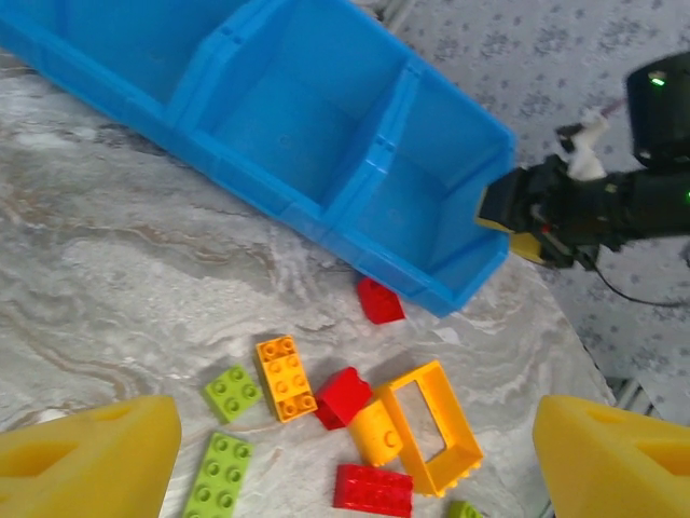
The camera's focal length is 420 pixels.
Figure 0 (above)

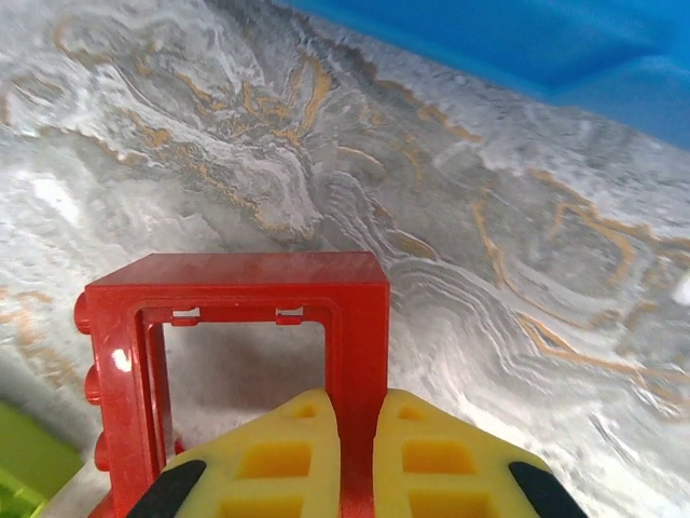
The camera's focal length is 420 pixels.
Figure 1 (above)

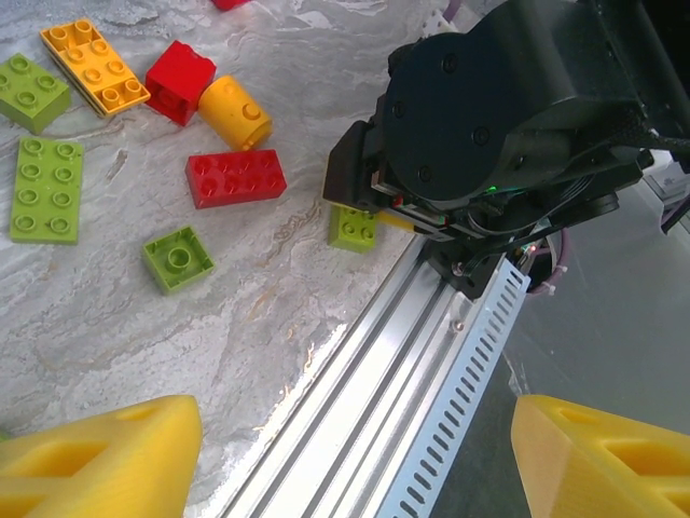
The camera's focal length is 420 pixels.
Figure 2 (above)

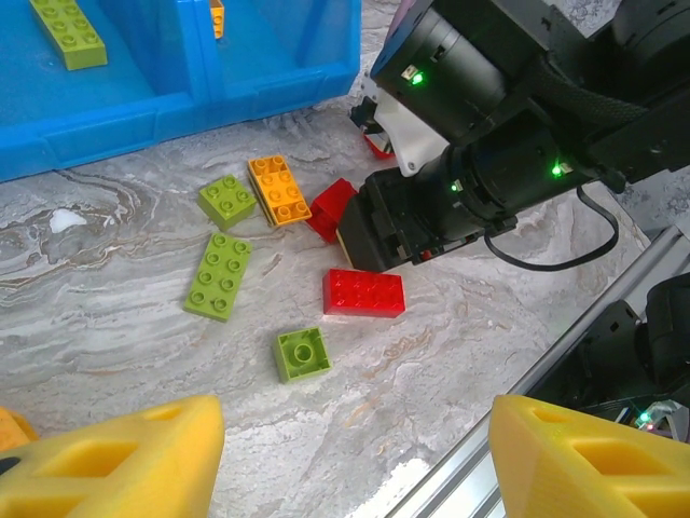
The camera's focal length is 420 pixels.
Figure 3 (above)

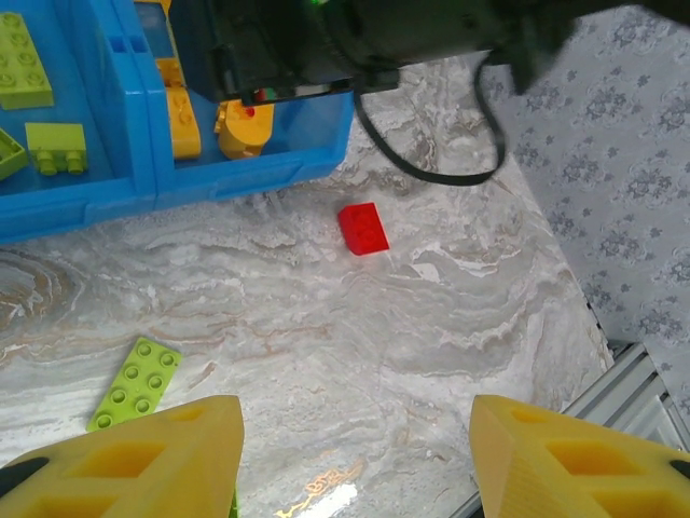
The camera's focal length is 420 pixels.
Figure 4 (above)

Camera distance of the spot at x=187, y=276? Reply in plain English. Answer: From the viewpoint of this photo, the spot at x=187, y=276 is 0.320 metres away.
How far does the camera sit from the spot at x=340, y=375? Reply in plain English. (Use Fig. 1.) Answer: The depth of the spot at x=340, y=375 is 0.086 metres.
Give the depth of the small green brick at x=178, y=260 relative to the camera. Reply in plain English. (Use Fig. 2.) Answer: The camera depth at the small green brick at x=178, y=260 is 0.262 metres.
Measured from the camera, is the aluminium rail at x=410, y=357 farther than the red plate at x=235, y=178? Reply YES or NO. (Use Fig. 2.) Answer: YES
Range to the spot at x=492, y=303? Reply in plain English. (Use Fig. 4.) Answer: The spot at x=492, y=303 lies at roughly 0.464 metres from the camera.
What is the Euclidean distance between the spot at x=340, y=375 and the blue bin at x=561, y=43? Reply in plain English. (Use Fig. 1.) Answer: The 3D distance between the spot at x=340, y=375 and the blue bin at x=561, y=43 comes to 0.076 metres.
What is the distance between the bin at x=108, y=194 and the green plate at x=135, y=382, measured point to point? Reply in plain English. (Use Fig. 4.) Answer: Straight-line distance, the bin at x=108, y=194 to the green plate at x=135, y=382: 0.122 metres.
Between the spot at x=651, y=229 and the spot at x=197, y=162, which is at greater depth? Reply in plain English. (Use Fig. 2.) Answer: Of the spot at x=651, y=229 and the spot at x=197, y=162, the more distant from the viewpoint is the spot at x=651, y=229.
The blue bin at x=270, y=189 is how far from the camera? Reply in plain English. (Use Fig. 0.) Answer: The camera is separated from the blue bin at x=270, y=189 by 0.360 metres.
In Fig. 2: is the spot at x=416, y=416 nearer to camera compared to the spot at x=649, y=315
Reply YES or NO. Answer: YES
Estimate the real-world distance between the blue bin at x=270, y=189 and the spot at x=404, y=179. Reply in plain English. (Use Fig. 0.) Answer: In the real scene, the blue bin at x=270, y=189 and the spot at x=404, y=179 are separated by 0.236 metres, point to point.
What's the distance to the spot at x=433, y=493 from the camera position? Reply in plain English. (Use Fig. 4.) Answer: The camera's distance to the spot at x=433, y=493 comes out to 0.361 metres.
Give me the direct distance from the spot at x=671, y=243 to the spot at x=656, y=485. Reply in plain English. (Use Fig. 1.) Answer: The distance of the spot at x=671, y=243 from the spot at x=656, y=485 is about 0.080 metres.
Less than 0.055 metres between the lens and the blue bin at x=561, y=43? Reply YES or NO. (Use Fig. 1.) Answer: NO
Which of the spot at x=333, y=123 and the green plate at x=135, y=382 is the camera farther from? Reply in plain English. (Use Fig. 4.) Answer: For the spot at x=333, y=123 versus the green plate at x=135, y=382, the deeper object is the spot at x=333, y=123.
